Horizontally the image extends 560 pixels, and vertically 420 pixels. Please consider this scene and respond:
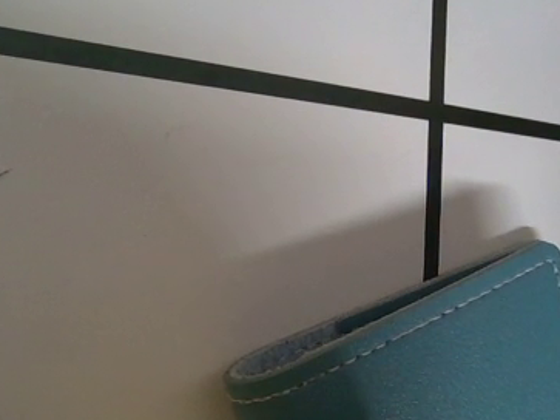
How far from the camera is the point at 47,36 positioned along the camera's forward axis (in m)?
0.095

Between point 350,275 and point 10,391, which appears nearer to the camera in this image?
point 10,391

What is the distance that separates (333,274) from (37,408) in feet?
0.177

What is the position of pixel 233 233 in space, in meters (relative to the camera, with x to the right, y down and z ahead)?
(-0.008, 0.004, 0.107)

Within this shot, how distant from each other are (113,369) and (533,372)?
0.074m

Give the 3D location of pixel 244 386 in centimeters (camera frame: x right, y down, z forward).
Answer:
(-0.5, 2.7, 9.4)

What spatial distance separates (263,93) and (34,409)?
6.3 cm

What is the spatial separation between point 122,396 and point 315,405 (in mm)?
31

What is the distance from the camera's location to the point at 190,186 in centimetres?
10.4

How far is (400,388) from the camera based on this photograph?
97mm

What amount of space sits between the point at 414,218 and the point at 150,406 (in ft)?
0.202

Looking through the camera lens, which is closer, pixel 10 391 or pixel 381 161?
pixel 10 391

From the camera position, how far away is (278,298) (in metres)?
0.110

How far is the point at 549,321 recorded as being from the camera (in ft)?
0.367

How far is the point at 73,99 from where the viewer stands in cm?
9.7

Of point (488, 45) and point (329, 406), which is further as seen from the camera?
point (488, 45)

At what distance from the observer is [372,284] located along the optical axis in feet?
0.389

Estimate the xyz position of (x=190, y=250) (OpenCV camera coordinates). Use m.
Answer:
(-0.015, 0.007, 0.104)

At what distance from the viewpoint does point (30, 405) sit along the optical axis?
0.093 meters

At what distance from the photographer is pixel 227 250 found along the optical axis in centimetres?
10.6

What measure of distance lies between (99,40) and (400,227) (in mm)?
64
